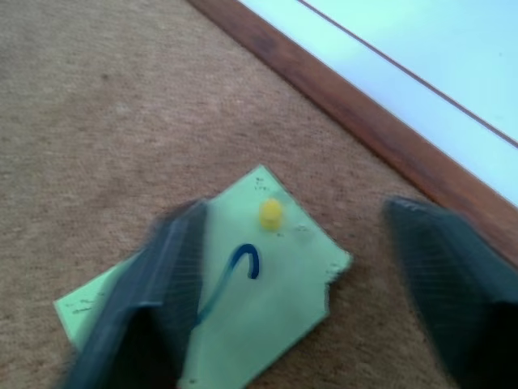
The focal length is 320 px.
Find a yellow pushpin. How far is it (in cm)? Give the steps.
Location: (270, 216)
Endpoints: (271, 198), (271, 230)
Apparent span = 230 - 198 = 32 px
True span ≈ 1.2 cm
Depth = focal length × true span / apparent span = 320 × 1.2 / 32 = 12.0 cm
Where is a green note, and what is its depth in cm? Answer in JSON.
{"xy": [260, 316], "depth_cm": 9.5}
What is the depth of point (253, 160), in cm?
12.2
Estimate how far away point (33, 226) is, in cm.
10.9
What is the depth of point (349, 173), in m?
0.12
